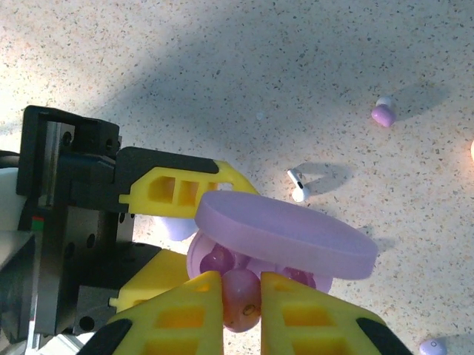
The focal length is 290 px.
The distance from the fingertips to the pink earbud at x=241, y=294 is 6 mm.
